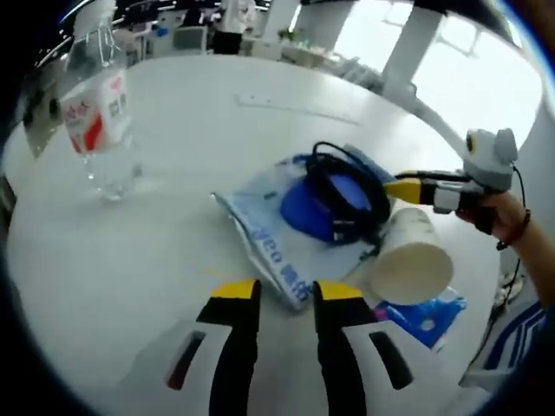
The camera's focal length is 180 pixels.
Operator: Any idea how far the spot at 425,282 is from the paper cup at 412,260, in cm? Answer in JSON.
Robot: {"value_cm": 2.8}
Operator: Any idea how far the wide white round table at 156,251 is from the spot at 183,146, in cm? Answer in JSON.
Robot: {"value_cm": 12.6}
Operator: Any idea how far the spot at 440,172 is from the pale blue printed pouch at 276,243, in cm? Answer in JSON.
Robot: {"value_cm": 24.4}
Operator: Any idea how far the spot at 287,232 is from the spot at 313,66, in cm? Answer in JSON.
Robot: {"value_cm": 328.6}
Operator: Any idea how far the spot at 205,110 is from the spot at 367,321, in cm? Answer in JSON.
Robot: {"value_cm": 31.2}
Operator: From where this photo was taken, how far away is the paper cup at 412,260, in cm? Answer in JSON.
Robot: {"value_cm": 10.7}
